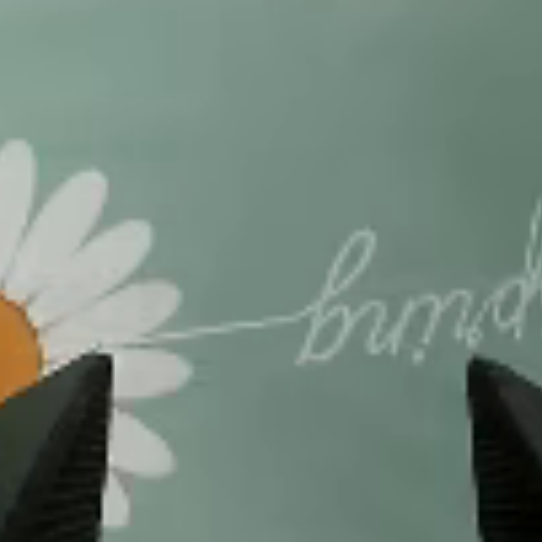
The spot at x=40, y=265 is at a depth of 350 mm.
From where the picture was taken, the spot at x=201, y=206 is about 367 mm away.
The spot at x=469, y=61 is at a depth of 397 mm.
The actual distance between the spot at x=415, y=211 and the spot at x=201, y=206 is close to 68 mm.
From the lens, the spot at x=136, y=330 is about 360 mm away.
